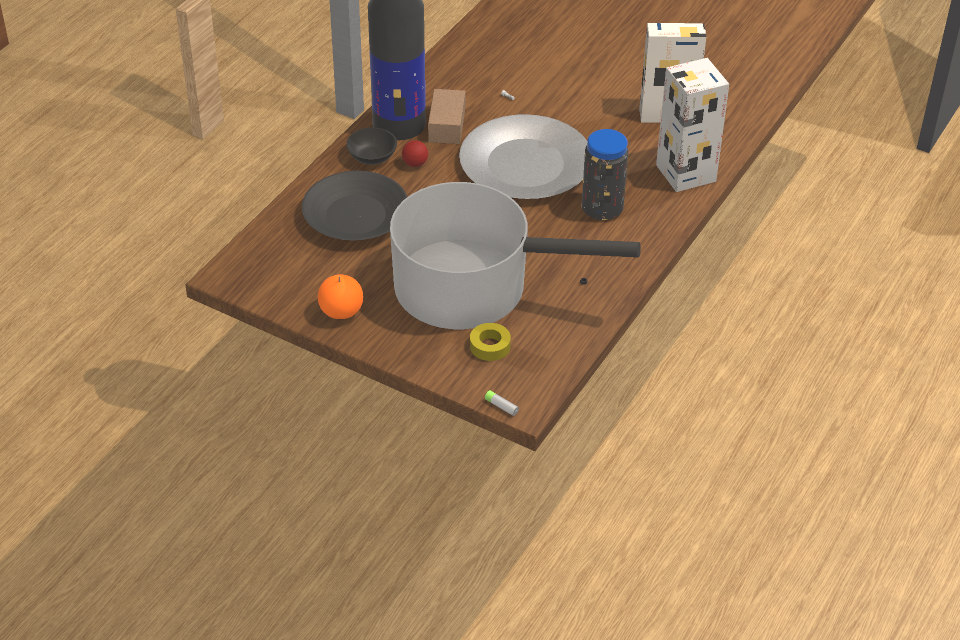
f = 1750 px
Query: The plate at x=352, y=205 — depth, in metres?
Result: 2.74
Query: Is the roll of tape's width under 0.039 m? Answer yes or no.
Result: No
